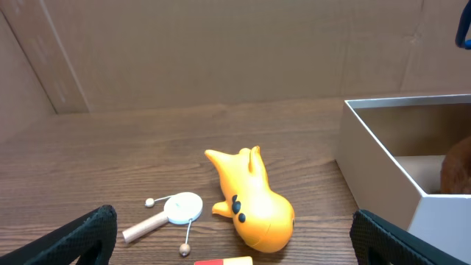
- sideways alignment to the rattle located at [184, 205]: left by 0.068 meters
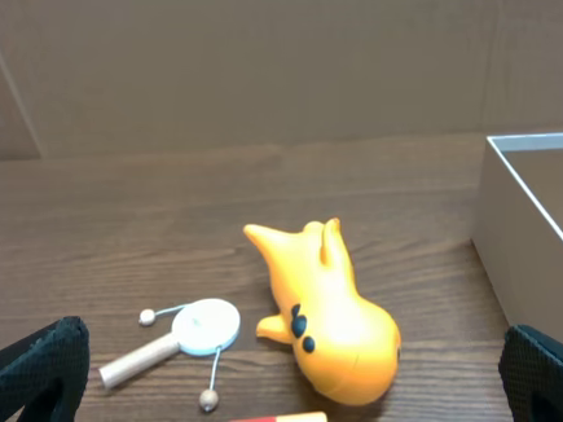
- sideways alignment to the rattle located at [201, 337]: left by 0.070 meters
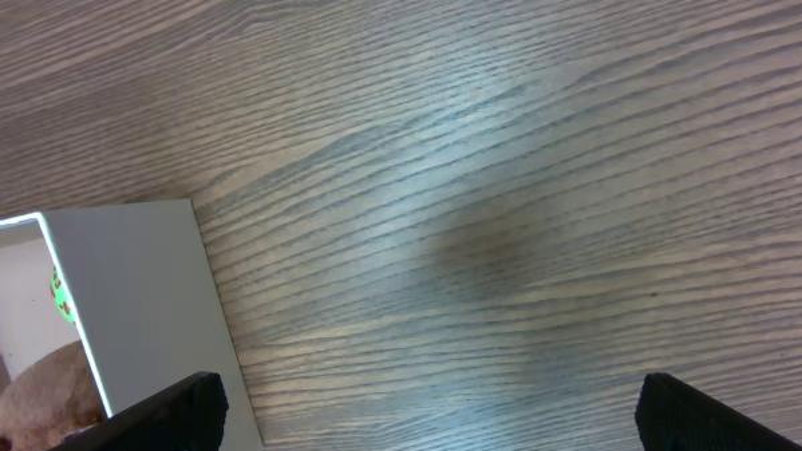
- sideways alignment to the box located at [123, 249]: left by 0.158 meters
